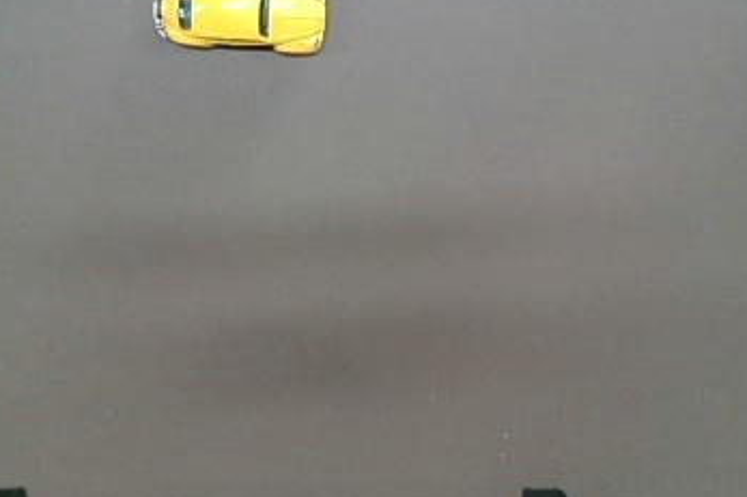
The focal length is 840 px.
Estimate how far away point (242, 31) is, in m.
0.525
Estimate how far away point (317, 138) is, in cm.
56.7
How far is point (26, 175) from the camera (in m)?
0.572
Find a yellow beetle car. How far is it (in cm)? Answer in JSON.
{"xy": [242, 16], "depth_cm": 52.1}
